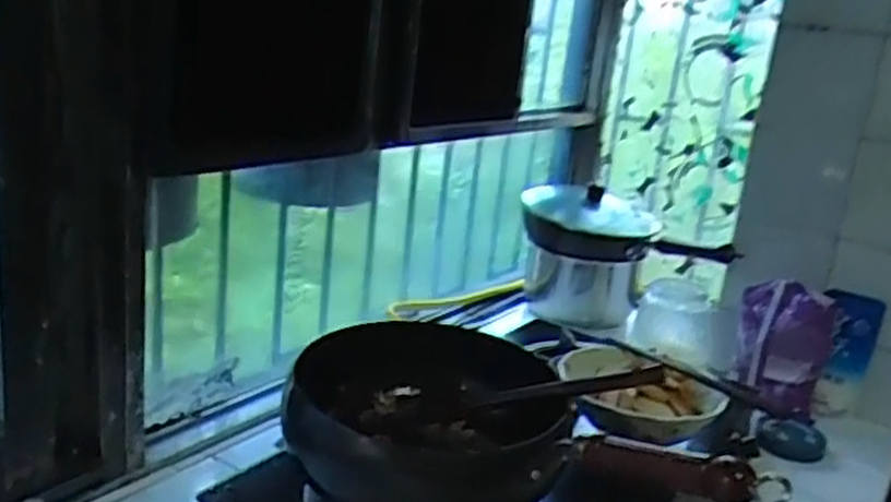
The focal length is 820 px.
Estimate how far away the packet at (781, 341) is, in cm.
124.5
